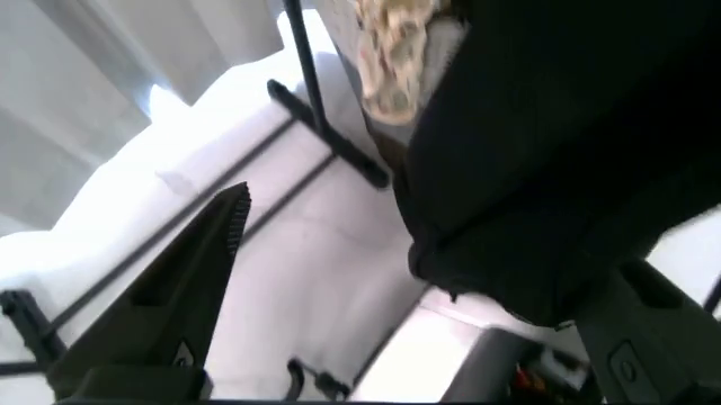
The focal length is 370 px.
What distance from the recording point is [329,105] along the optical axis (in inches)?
35.50

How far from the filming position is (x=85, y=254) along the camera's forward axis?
792 mm

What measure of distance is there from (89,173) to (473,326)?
89.2 cm

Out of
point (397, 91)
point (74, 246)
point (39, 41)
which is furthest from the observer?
point (74, 246)

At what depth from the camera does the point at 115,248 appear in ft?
2.619

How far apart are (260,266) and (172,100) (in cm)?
49.0

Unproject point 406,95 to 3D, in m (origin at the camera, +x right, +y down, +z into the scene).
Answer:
(0.058, -0.132, 0.433)

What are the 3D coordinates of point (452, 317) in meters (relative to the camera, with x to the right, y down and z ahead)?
(0.126, 0.149, 0.487)

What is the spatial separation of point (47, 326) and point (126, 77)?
555mm

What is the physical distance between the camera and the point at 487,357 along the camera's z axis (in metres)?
0.475

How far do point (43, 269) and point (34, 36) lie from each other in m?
0.470

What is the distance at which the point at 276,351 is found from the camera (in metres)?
0.723

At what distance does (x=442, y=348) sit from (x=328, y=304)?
1.071 feet

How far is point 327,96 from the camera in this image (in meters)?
0.914

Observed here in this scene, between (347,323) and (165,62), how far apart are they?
0.724 metres

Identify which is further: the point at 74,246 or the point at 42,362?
the point at 74,246

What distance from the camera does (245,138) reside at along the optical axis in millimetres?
894

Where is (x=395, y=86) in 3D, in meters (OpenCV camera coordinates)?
(0.045, -0.139, 0.423)

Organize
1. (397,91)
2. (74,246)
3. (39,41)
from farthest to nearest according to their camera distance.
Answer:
(74,246)
(39,41)
(397,91)

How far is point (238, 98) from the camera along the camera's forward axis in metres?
0.928

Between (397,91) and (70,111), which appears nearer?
(397,91)

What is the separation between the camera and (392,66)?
39.6 cm

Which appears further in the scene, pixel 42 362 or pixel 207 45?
pixel 207 45
